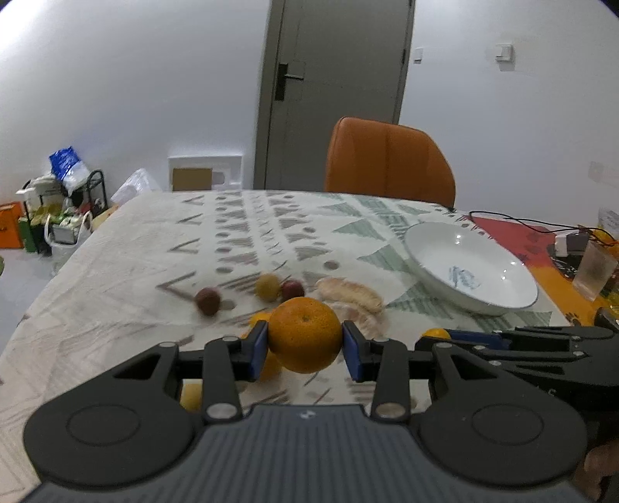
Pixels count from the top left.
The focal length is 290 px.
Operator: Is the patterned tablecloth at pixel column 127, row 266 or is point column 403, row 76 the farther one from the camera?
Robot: point column 403, row 76
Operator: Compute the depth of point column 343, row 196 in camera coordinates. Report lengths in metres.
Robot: 0.581
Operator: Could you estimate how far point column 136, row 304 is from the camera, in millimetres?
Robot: 245
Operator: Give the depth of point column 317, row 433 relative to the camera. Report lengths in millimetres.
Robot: 53
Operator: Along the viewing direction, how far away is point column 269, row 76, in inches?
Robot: 55.2
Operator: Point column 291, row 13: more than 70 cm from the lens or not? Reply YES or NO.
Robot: YES.
